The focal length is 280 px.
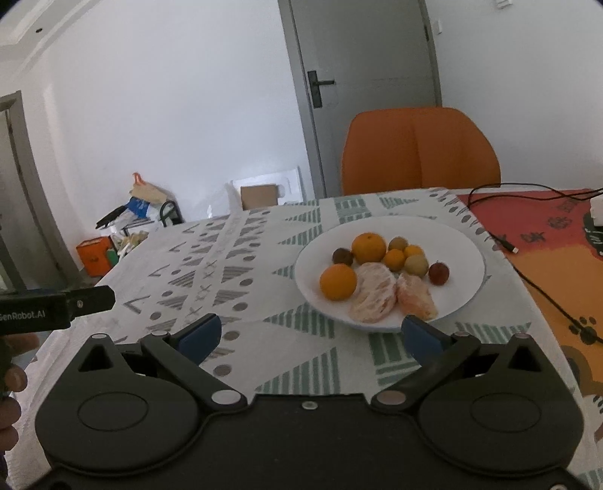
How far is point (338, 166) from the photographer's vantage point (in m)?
1.739

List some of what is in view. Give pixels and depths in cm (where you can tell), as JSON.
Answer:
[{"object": "red-orange mat", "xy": [547, 225], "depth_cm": 35.6}, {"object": "white plate", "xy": [463, 241], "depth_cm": 29.9}, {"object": "orange chair", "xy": [420, 150], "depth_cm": 76.7}, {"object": "black cable", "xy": [557, 307]}]

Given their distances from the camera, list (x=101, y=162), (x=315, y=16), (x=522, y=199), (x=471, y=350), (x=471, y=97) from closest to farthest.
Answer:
(x=471, y=350) < (x=522, y=199) < (x=471, y=97) < (x=315, y=16) < (x=101, y=162)

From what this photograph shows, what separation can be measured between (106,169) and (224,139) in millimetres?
1123

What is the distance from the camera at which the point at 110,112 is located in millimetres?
1584

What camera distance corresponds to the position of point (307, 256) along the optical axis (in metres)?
0.337

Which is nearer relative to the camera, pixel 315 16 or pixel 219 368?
pixel 219 368

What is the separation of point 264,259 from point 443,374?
359 millimetres

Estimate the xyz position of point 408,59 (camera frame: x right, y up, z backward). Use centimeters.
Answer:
(60.5, 116.3, -135.8)

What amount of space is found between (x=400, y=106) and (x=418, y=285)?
1.605m

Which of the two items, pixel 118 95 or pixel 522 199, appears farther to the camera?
pixel 118 95

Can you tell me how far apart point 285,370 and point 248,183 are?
1713 millimetres

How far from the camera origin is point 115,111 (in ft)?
5.196

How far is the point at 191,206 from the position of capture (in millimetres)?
1939

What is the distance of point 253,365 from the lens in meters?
0.248

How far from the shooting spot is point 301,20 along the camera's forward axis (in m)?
1.283

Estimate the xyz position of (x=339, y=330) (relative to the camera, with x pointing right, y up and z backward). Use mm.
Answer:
(30, -80, -270)

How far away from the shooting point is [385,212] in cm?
47.2
